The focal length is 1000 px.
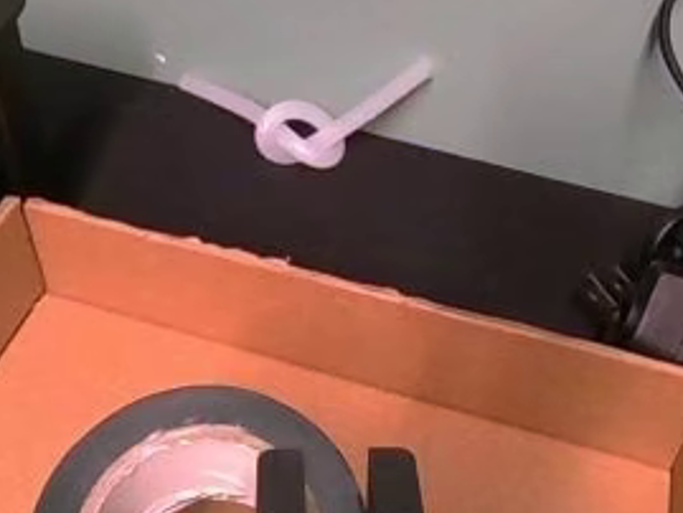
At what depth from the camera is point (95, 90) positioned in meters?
0.39

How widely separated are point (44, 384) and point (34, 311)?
28 mm

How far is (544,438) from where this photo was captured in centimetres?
28.2

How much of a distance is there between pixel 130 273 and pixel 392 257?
3.38 inches

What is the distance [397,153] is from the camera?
0.36m

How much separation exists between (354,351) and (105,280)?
0.08 meters

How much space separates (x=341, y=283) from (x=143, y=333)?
71 millimetres

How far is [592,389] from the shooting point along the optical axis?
0.26m

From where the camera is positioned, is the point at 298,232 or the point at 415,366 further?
the point at 298,232

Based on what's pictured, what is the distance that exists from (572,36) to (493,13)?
0.03m

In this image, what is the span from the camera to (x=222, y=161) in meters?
0.36

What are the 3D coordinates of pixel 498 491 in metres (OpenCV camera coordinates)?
(0.041, 0.061, 0.271)

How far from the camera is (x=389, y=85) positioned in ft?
1.12

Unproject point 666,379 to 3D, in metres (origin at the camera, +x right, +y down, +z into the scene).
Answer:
(0.080, 0.030, 0.253)

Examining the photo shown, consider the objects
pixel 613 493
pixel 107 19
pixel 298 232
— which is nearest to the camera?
pixel 613 493

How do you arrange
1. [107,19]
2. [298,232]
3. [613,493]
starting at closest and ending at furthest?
[613,493] → [298,232] → [107,19]

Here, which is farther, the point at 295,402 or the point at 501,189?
the point at 501,189

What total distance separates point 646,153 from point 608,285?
0.06 m

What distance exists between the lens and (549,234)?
334 mm

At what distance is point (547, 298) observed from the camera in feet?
1.04

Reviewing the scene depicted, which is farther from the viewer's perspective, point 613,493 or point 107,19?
point 107,19

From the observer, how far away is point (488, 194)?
1.140 ft

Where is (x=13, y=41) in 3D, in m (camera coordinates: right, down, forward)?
(-0.092, -0.060, 0.272)
